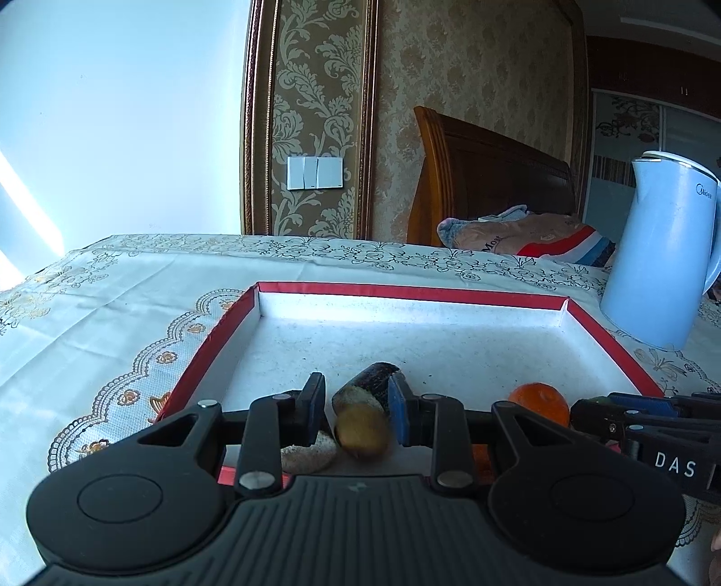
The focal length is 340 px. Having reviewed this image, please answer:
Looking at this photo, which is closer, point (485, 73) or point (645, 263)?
point (645, 263)

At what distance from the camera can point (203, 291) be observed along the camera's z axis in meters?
0.351

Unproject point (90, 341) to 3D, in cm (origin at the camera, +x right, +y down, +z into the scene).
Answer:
(-24.6, 3.9, 23.9)

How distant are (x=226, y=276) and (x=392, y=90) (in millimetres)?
926

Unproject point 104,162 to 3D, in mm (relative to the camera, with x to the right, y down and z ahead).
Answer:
(-591, -322, 576)

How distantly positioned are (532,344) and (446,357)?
9.1 cm

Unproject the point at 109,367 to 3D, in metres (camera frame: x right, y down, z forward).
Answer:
(-0.198, 0.054, 0.213)

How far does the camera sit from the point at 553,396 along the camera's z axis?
168mm

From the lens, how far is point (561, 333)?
0.969 ft

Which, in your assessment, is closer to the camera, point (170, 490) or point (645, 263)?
point (170, 490)

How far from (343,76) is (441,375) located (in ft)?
2.913

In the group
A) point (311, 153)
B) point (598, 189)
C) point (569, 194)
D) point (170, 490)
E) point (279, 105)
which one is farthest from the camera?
point (598, 189)

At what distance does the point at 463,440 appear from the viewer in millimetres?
75

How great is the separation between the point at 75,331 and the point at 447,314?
0.366 m

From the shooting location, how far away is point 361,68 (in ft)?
2.698

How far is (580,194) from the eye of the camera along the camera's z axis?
2507 mm

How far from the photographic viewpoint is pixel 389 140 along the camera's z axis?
1.038m

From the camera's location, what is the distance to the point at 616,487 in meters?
0.046

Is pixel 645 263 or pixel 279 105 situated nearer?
pixel 645 263

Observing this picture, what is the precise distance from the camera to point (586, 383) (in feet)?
0.740

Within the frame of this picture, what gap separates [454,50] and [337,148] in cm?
77.3

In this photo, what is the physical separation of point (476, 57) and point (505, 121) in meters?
0.393

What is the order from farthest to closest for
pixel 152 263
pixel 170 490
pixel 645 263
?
pixel 152 263 → pixel 645 263 → pixel 170 490
